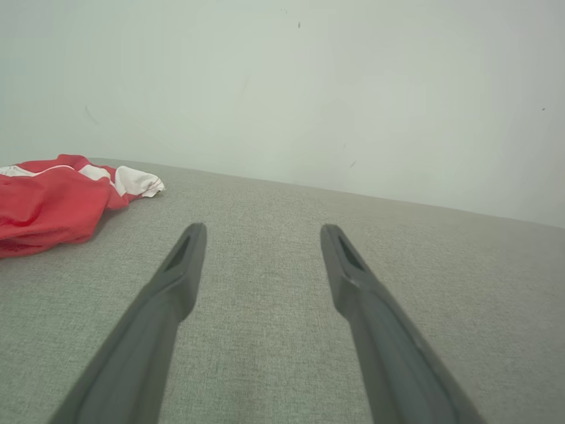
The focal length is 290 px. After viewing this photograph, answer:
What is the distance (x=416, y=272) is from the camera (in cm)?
31.2

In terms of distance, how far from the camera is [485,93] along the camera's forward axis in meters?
0.628

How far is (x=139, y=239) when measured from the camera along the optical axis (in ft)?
0.886

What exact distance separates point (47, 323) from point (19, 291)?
0.144 ft

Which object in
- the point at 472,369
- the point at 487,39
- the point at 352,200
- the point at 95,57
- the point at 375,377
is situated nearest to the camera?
the point at 375,377

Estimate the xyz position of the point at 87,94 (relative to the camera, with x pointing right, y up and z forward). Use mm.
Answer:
(-400, 244, 546)

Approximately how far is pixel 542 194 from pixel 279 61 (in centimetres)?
73.1

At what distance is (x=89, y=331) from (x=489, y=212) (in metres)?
0.887

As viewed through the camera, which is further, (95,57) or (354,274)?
(95,57)

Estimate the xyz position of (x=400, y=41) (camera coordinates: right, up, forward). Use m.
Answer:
(0.225, 0.326, 0.568)

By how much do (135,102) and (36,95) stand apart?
211 millimetres

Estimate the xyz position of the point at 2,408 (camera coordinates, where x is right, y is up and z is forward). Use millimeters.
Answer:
(-161, -114, 134)

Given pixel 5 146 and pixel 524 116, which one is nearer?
pixel 5 146

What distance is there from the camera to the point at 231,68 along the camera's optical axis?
0.558 m

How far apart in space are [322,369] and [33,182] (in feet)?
0.955

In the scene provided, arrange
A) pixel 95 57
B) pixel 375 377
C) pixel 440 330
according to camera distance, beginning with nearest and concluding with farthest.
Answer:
1. pixel 375 377
2. pixel 440 330
3. pixel 95 57

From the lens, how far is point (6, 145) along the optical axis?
22.38 inches

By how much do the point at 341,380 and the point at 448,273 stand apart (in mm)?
195

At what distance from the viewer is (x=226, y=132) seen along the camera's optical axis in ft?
2.005

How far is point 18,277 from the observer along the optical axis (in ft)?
0.668

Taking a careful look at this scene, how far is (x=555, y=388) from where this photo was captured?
0.732ft

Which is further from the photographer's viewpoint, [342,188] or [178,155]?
[342,188]

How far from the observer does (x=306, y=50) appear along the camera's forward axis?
1.832 ft
